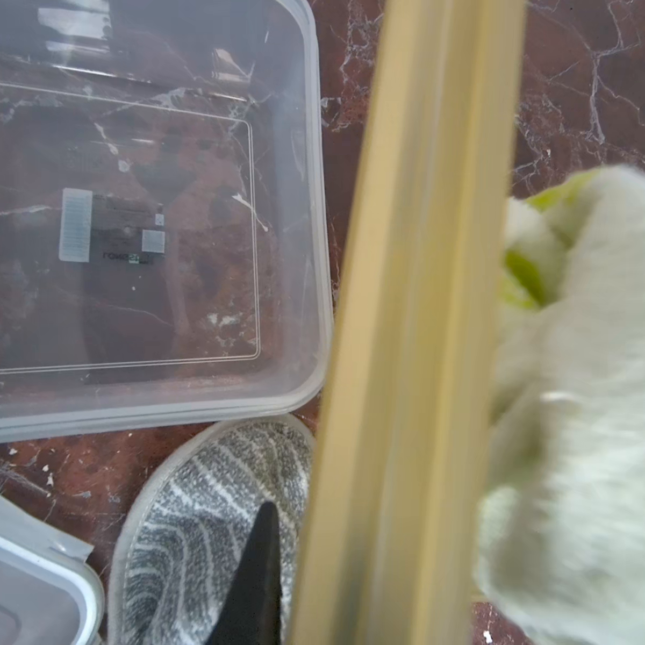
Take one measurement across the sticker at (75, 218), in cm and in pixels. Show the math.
Real span ≈ 3.5 cm
Edge pixels: (73, 261), (78, 189)
Span in pixels = √((78 − 73)² + (261 − 189)²) = 72 px
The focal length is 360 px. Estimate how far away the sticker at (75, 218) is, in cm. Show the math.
Distance = focal length × real span / span in pixels = 360 × 3.5 / 72 = 17.5 cm
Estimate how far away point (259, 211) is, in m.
0.215
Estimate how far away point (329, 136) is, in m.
0.236
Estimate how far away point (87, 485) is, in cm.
17.4
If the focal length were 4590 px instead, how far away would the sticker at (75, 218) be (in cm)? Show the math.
Distance = focal length × real span / span in pixels = 4590 × 3.5 / 72 = 223.1 cm
